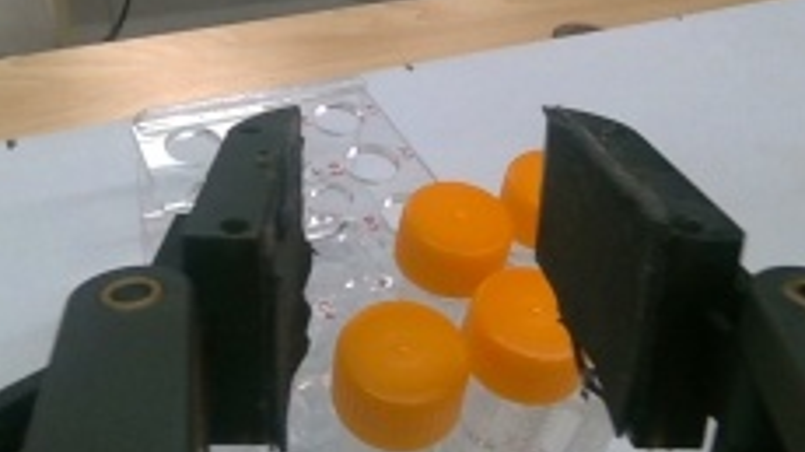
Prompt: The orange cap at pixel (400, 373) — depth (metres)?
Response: 0.112 meters

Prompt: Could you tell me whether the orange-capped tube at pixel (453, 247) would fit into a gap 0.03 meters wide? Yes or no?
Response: Yes

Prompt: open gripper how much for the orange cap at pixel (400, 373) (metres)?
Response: 0.020 meters

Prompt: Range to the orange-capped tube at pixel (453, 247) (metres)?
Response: 0.133 meters

